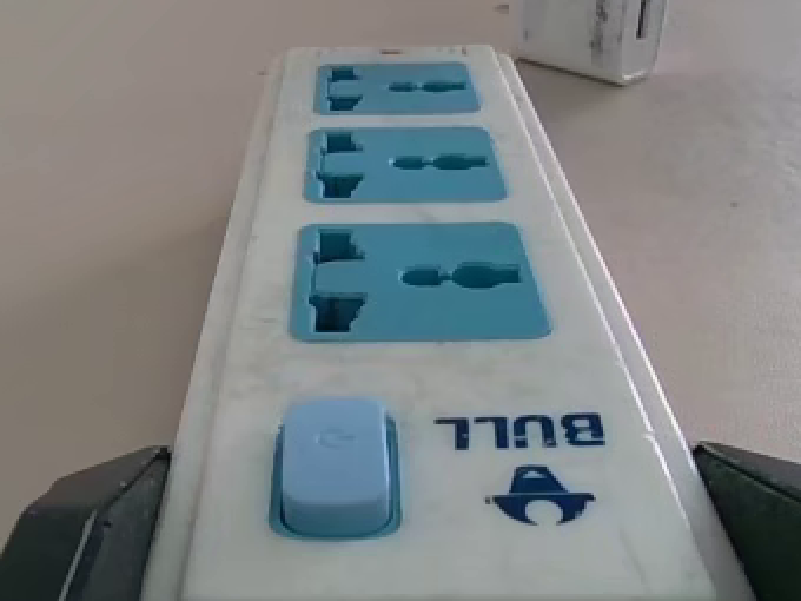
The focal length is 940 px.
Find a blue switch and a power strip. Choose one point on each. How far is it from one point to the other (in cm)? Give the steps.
Blue switch: at (335, 479), depth ≈ 8.9 cm
Power strip: at (425, 430), depth ≈ 10.0 cm
Difference in the image plane ≈ 1.1 cm
Depth difference = 10.0 − 8.9 = 1.1 cm
Distance = √(difference in the image plane² + depth difference²) = √(1.1² + 1.1²) = 1.6 cm
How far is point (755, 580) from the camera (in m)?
0.084
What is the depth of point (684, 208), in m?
0.206
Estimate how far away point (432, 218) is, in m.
0.146
